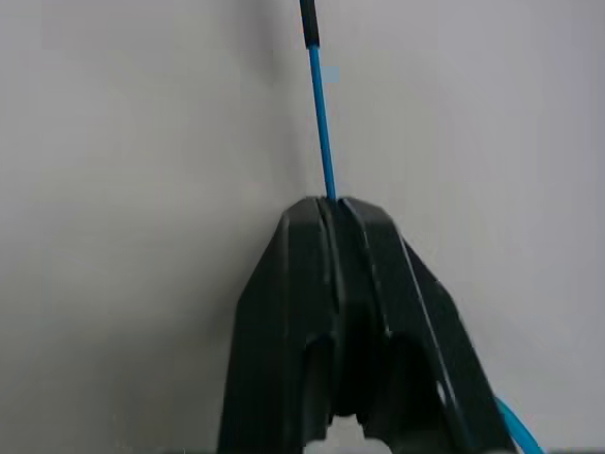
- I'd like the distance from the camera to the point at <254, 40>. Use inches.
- 4.1 in
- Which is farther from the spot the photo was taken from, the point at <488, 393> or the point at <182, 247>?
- the point at <182, 247>
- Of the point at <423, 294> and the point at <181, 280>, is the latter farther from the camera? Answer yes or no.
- yes
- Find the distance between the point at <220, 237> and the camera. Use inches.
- 3.6 in
